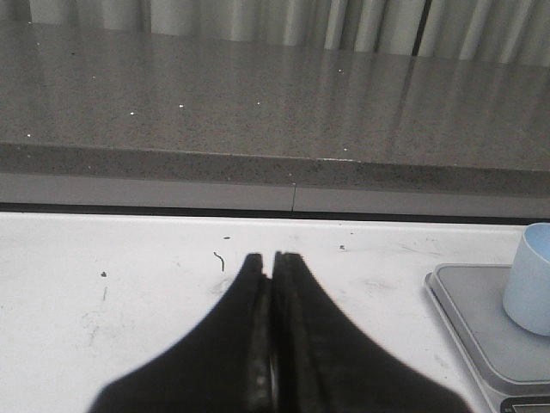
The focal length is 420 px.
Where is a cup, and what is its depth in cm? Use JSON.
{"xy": [526, 300], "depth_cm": 37.8}
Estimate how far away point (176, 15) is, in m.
1.016
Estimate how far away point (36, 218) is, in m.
0.525
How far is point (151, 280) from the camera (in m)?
0.453
